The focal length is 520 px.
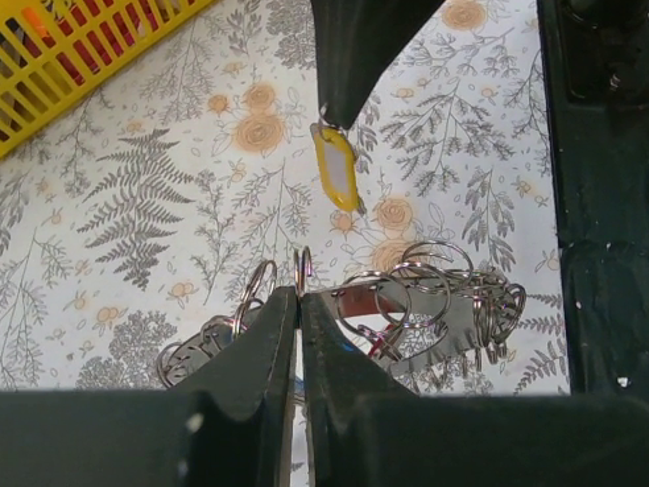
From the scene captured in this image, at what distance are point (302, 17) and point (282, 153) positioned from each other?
16.6 centimetres

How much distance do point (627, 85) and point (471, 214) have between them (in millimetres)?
168

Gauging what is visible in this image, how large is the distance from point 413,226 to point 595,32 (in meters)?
0.240

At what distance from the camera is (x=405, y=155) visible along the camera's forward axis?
0.415 m

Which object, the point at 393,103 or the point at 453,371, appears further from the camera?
the point at 393,103

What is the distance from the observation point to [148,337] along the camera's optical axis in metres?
0.370

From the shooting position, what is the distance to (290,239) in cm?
39.2

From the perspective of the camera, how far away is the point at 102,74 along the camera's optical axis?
1.584 ft

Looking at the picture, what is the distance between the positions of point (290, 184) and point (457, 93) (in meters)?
0.161

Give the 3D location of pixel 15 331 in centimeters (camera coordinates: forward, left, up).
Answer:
(38.5, 23.7, -6.8)

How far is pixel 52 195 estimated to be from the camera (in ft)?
1.452

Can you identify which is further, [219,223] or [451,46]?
[451,46]

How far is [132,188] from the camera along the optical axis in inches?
17.13

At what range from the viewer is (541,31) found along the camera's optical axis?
46.0 cm

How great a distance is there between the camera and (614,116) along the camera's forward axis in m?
0.406

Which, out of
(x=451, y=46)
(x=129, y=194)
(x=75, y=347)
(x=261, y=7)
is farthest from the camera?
(x=261, y=7)

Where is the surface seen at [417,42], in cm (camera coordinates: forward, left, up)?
(47.0, -8.4, 18.2)
